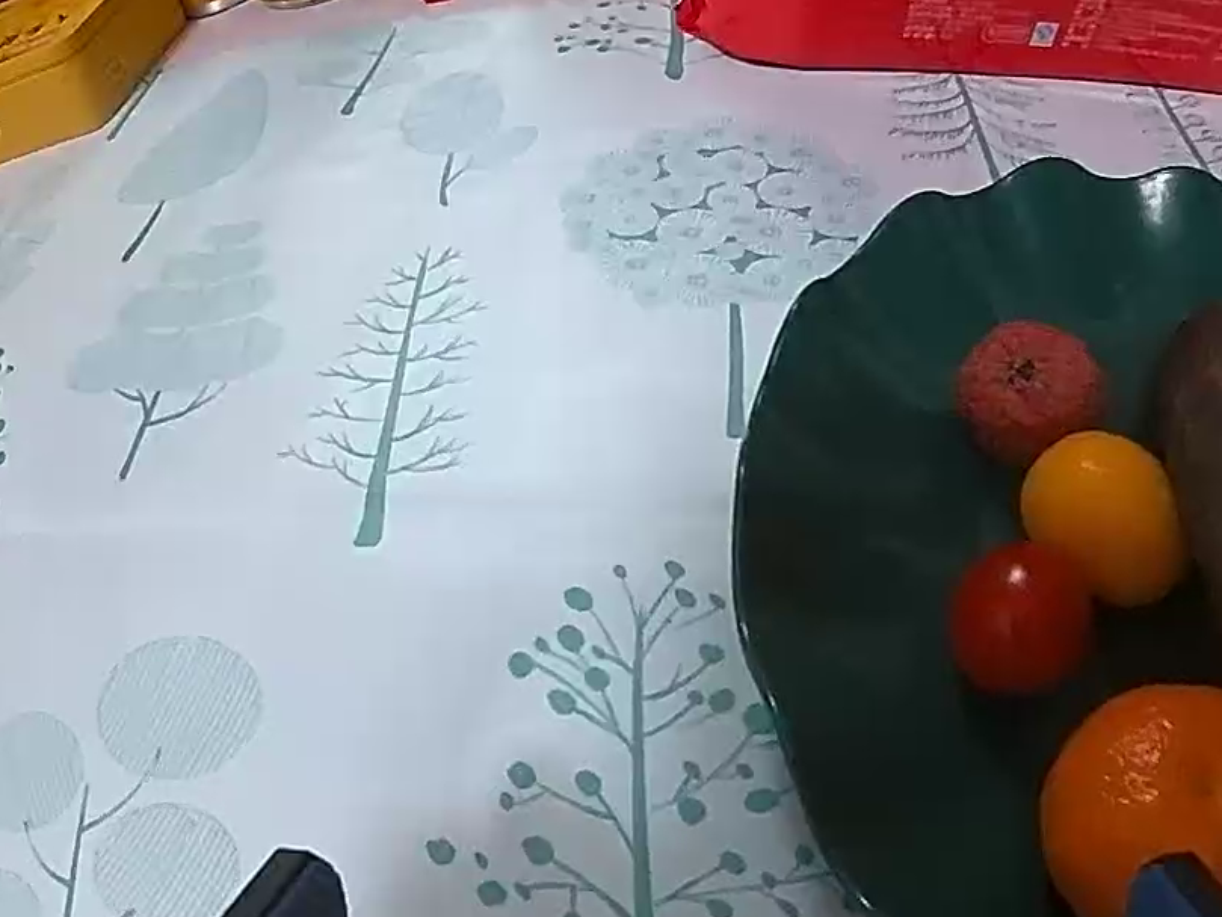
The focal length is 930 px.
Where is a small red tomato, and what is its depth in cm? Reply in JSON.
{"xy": [1018, 614], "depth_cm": 15.7}
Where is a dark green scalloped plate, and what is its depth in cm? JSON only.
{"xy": [867, 497], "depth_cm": 18.1}
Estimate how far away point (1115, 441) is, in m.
0.165
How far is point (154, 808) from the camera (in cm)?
16.4
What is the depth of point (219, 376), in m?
0.217
